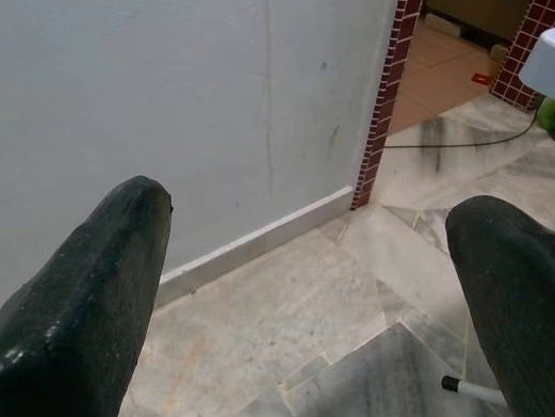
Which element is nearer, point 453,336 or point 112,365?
point 112,365

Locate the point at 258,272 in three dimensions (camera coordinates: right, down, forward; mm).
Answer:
(-46, 155, 1061)

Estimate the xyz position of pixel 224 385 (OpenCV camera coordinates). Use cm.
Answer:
(-10.7, 35.3, 88.3)

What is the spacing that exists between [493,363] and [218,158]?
77.1 centimetres

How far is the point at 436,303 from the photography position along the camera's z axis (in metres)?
1.030

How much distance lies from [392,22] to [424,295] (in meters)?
0.621

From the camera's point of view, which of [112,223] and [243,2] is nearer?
[112,223]

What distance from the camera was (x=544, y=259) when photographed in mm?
72

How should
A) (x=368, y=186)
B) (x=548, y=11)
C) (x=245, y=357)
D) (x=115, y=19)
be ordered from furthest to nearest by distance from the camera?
(x=548, y=11) > (x=368, y=186) > (x=245, y=357) > (x=115, y=19)

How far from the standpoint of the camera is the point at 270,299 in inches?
39.92

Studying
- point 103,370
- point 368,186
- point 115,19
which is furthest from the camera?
point 368,186

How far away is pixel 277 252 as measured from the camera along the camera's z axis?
3.619ft

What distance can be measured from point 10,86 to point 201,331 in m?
0.617

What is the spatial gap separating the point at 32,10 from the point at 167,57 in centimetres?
18.7

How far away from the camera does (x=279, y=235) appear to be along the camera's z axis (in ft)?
3.567

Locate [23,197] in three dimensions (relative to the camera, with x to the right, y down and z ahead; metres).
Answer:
(-0.378, -0.016, 0.641)

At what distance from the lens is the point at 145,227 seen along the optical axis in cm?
8.2

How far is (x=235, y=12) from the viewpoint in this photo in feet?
2.158

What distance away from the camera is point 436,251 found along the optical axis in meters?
1.136

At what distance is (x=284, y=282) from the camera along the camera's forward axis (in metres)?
1.047

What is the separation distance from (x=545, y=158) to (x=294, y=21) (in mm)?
1106

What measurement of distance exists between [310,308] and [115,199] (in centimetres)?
95.5

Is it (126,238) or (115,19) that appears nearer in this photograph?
(126,238)
